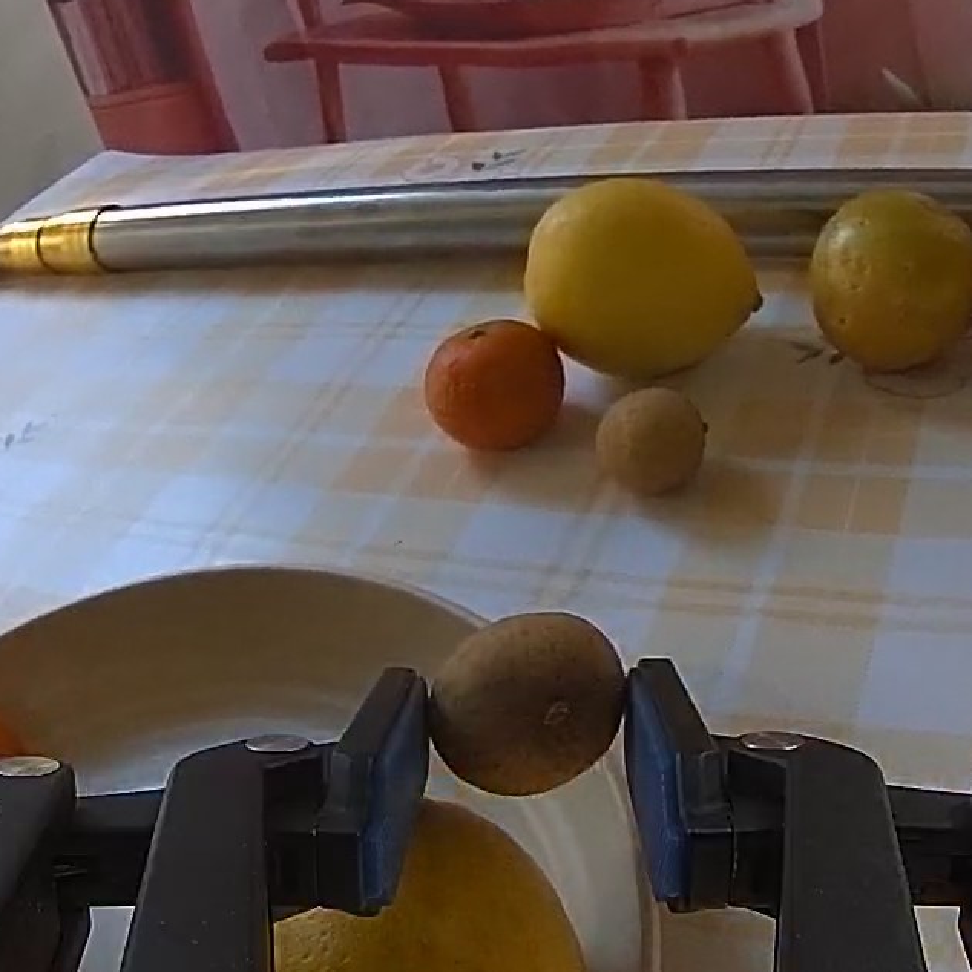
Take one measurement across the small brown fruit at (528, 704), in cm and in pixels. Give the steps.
Real span ≈ 2.3 cm
Opposite edges: (528, 614), (528, 796)
Apparent span = 796 - 614 = 182 px
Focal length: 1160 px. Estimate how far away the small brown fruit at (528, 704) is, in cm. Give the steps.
Distance = focal length · real span / apparent span = 1160 · 2.3 / 182 = 14.7 cm
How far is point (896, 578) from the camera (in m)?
0.242
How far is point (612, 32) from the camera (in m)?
0.807
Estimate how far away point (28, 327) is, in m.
0.471
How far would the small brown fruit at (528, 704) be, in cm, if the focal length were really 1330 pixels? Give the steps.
Distance = focal length · real span / apparent span = 1330 · 2.3 / 182 = 16.8 cm
